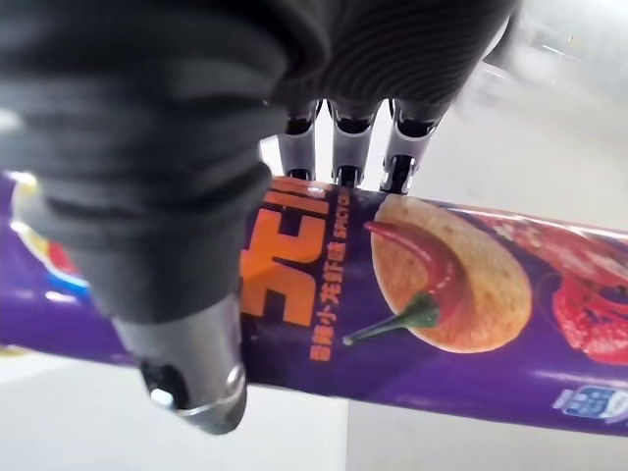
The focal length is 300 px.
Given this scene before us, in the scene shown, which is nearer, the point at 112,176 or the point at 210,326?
the point at 112,176

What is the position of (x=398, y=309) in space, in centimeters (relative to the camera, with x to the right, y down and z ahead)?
(2.9, 1.9, 9.3)

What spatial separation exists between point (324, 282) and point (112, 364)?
7.6 centimetres

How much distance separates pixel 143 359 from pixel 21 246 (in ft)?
0.20

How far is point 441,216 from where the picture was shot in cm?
10.4

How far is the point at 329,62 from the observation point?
60mm

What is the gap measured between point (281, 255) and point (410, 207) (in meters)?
0.05

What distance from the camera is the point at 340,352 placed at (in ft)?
0.29

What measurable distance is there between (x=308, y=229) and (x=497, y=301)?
65 mm

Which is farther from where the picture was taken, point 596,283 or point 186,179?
point 596,283

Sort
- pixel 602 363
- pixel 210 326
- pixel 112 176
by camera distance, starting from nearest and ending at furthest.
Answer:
pixel 112 176, pixel 210 326, pixel 602 363

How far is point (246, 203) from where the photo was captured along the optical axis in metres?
0.06

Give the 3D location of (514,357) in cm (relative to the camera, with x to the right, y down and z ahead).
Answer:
(6.4, 3.4, 9.1)

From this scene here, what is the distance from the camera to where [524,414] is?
3.68 inches

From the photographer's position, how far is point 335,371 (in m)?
0.09

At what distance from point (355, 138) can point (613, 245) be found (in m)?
0.10

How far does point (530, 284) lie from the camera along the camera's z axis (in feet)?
0.32

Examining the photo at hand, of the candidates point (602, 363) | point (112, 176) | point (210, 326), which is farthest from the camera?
point (602, 363)

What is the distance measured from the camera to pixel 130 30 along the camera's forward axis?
3.5 cm

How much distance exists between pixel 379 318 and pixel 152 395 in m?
0.06

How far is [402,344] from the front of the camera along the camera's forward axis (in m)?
0.09

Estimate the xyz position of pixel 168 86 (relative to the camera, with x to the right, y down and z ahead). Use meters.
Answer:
(-0.018, -0.021, 0.039)

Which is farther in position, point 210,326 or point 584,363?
point 584,363
